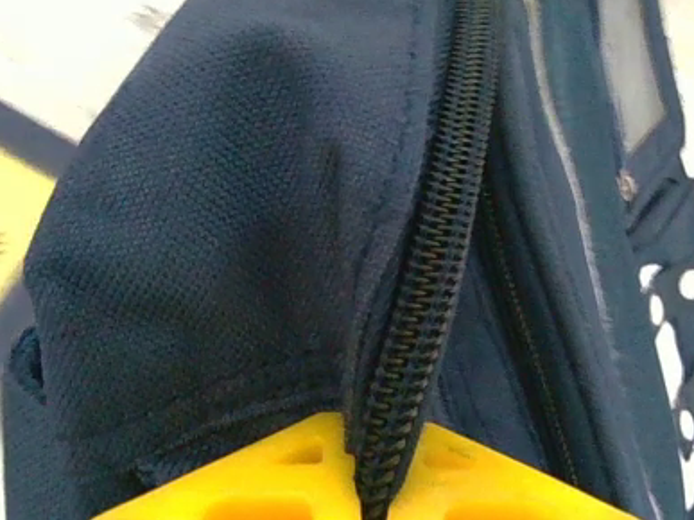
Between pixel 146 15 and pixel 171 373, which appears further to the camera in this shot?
pixel 146 15

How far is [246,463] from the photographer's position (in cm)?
7.8

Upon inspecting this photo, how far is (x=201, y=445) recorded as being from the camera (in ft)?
0.346

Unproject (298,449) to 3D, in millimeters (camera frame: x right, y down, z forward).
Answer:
(-6, 22, 82)

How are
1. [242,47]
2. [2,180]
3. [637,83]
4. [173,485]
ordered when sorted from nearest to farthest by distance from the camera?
[173,485] < [242,47] < [2,180] < [637,83]

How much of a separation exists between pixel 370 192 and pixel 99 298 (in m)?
0.043

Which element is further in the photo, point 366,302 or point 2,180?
point 2,180

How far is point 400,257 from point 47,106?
0.699 ft

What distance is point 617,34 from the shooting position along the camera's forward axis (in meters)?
0.309

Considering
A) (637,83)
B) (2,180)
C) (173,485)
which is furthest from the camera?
(637,83)

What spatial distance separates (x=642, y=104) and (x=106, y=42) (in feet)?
0.783

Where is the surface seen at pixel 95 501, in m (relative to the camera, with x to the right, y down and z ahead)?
(-0.038, 0.037, 0.109)

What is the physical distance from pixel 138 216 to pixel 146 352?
0.066 feet

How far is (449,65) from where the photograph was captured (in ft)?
0.302

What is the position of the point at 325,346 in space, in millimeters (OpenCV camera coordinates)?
(-3, 12, 99)

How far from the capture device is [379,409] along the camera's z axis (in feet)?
0.245

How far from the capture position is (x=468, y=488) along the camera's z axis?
0.073m

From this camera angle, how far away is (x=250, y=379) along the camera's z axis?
0.104m

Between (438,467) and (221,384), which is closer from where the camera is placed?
(438,467)

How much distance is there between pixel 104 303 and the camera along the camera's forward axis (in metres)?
0.101

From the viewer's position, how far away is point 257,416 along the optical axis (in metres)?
0.104

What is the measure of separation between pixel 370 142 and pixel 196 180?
27 mm
